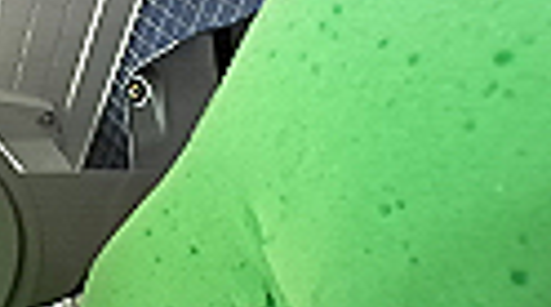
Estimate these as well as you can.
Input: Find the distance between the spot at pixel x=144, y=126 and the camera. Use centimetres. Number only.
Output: 70.5
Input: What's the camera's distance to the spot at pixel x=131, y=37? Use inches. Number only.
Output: 43.5
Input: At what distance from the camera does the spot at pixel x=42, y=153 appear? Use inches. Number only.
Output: 43.6
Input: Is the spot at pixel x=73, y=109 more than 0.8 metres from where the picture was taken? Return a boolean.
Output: true
